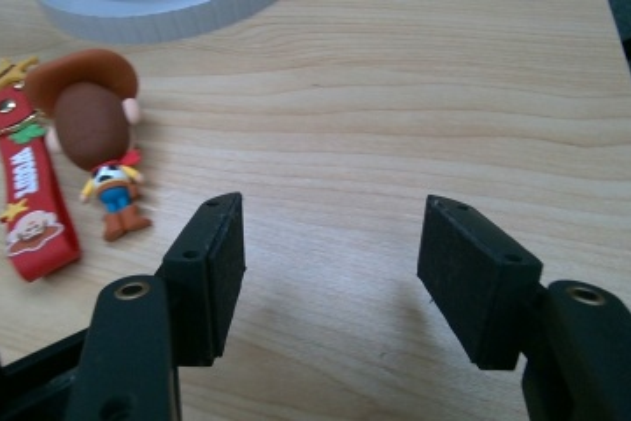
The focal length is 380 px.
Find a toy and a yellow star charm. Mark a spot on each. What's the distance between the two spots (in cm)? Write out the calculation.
Toy: pixel (81, 88), depth: about 14.0 cm
Yellow star charm: pixel (16, 207), depth: about 13.1 cm
Gap in the image plane: about 4.8 cm
Depth gap = 14.0 - 13.1 = 0.9 cm
Distance = sqrt(gap in the image plane^2 + depth gap^2) = sqrt(4.8^2 + 0.9^2) = 4.9 cm
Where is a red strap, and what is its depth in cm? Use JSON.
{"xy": [42, 235], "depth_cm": 12.0}
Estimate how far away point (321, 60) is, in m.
0.180
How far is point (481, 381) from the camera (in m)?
0.103
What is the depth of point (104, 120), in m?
0.136
